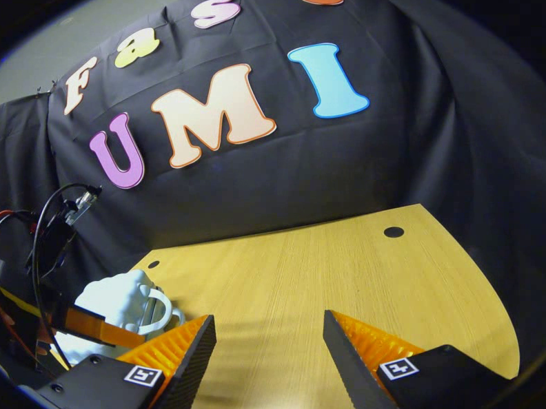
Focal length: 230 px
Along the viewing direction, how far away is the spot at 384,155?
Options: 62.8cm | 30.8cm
62.8cm
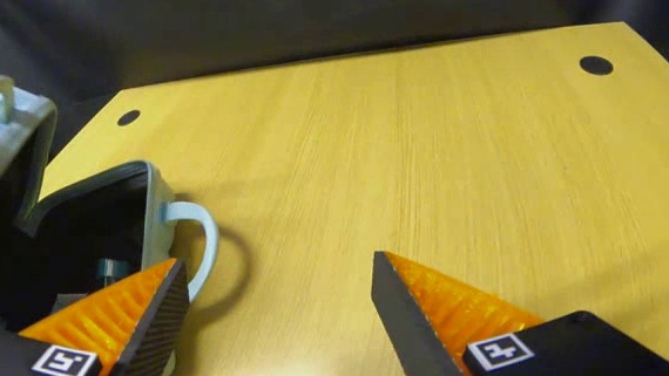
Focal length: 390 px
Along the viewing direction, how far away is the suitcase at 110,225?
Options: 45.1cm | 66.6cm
45.1cm
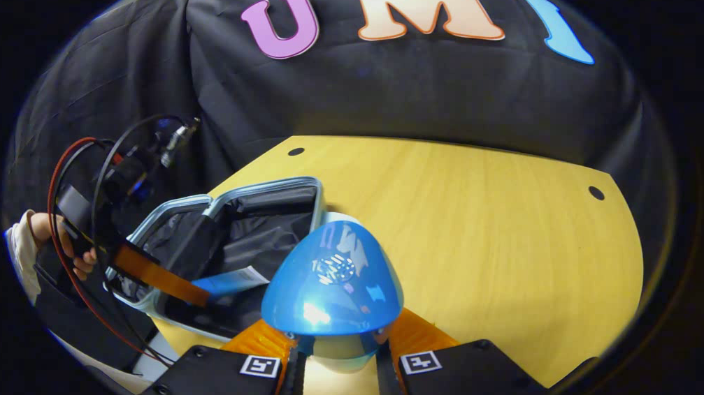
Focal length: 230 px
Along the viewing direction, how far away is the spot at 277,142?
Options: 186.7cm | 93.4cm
93.4cm
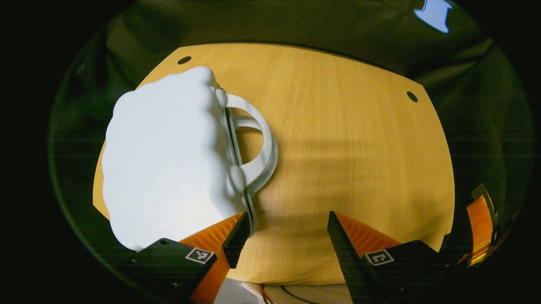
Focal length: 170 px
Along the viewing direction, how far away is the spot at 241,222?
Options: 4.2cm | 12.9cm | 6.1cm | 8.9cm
12.9cm
